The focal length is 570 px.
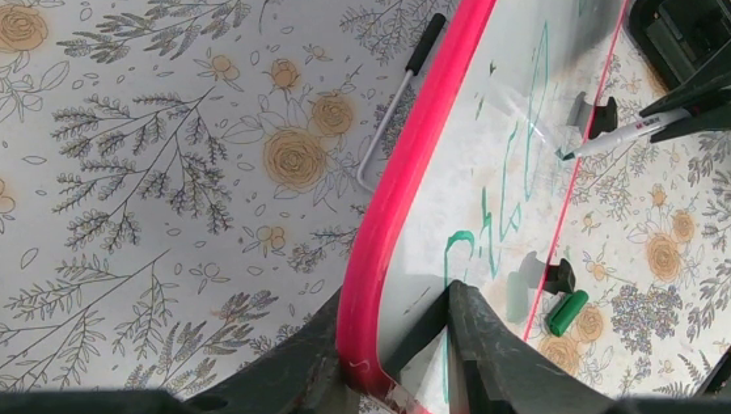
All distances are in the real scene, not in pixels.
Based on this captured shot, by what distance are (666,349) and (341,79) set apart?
13.46 inches

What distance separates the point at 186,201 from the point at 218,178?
0.022m

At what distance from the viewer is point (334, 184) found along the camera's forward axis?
364mm

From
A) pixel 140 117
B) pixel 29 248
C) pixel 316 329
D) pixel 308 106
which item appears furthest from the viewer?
pixel 308 106

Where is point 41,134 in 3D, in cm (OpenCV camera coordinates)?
(-16.8, -3.8, 31.1)

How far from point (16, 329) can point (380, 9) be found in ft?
0.963

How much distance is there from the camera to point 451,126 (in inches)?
4.28

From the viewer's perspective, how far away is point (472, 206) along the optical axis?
142mm

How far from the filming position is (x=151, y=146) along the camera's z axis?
329 millimetres

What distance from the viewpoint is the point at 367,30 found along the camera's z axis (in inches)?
15.62

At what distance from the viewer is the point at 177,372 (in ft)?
1.017

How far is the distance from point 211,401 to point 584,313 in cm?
40.0

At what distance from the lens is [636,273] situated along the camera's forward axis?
1.469 ft

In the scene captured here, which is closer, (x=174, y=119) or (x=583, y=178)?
(x=174, y=119)

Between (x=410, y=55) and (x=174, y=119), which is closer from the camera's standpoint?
(x=174, y=119)

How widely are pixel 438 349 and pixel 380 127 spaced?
0.846 feet

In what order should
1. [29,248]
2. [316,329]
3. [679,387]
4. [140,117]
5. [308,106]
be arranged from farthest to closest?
[679,387], [308,106], [140,117], [29,248], [316,329]

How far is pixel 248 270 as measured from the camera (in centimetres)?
33.4

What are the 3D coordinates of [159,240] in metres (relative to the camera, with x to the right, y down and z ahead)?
(-0.112, 0.019, 0.320)

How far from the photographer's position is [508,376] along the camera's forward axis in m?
0.082

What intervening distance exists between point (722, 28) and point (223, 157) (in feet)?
1.506

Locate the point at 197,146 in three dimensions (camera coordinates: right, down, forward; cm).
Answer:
(-9.7, -3.5, 33.8)

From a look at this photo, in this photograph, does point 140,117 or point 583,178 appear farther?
point 583,178
